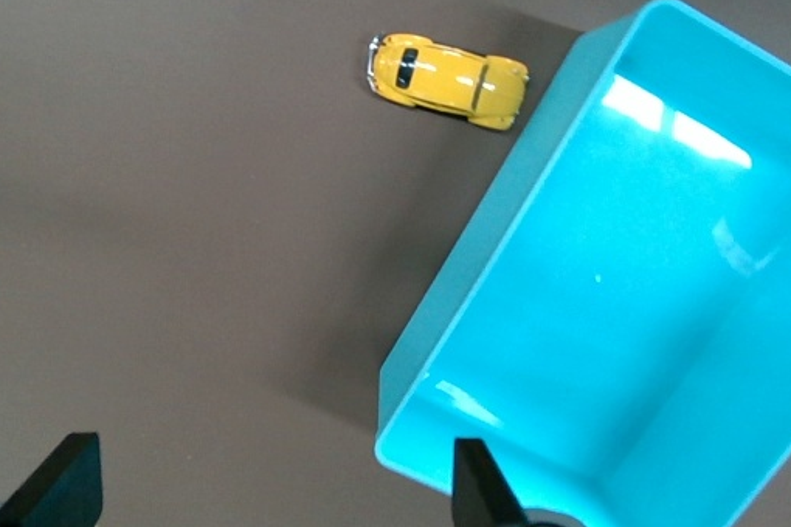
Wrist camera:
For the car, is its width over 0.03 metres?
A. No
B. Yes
B
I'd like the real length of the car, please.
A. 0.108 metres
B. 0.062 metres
A
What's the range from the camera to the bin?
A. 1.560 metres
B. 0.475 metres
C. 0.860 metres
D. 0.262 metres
B
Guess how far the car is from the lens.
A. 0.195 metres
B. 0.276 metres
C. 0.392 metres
C
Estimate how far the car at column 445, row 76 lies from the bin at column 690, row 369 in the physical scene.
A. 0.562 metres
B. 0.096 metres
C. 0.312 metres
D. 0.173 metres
C
